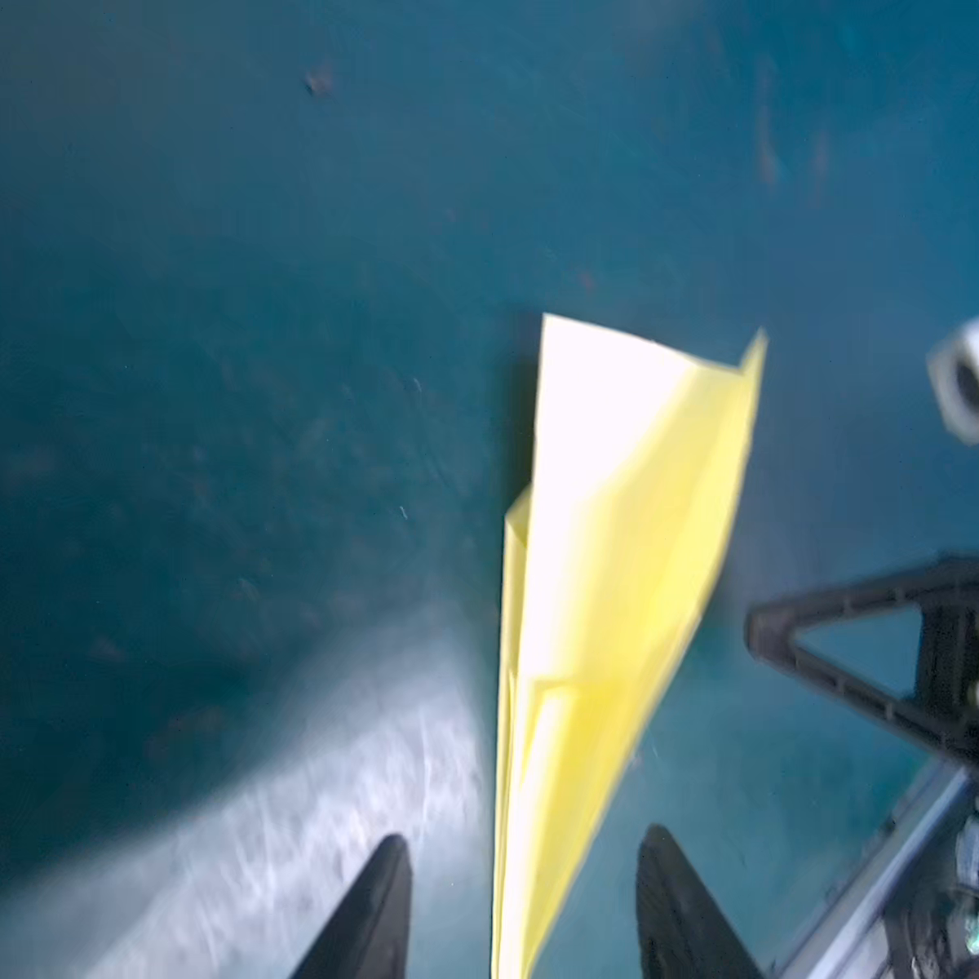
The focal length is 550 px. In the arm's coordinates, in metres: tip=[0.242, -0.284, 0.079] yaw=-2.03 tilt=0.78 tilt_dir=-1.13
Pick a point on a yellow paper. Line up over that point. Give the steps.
Yellow paper: pixel (623, 515)
Where the gripper would land: (388, 726)
Error right in the picture ≈ 0.079 m
Error up in the picture ≈ 0.059 m
Picture right, in the arm's axes = (cos(yaw), sin(yaw)) = (cos(-2.03), sin(-2.03)) = (-0.443, -0.896)
Picture up, in the arm's axes = (-sin(yaw), cos(yaw)) = (0.896, -0.443)
Move = error right * picture right + error up * picture up = 0.079 * (-0.443, -0.896) + 0.059 * (0.896, -0.443) = (0.018, -0.097) m
New position = tip + move = (0.242, -0.284) + (0.018, -0.097) = (0.260, -0.381) m
Length of the move = sqrt(0.018^2 + (-0.097)^2) = 0.099 m
Lined up to begin with (within 0.02 m)? 0.099 >= 0.02, so no
